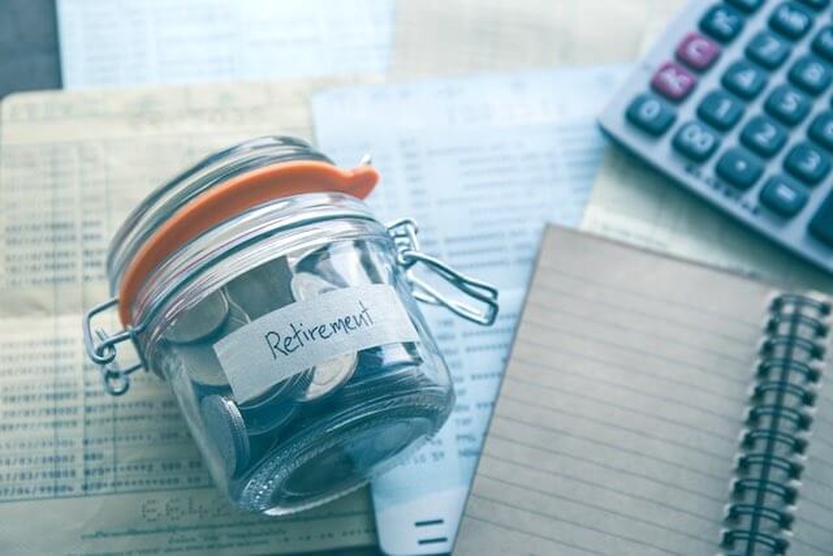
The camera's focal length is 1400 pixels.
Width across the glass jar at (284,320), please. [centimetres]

9.4 centimeters

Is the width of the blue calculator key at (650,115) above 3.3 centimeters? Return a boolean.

false

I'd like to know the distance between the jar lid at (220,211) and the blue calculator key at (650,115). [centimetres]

15.3 centimeters

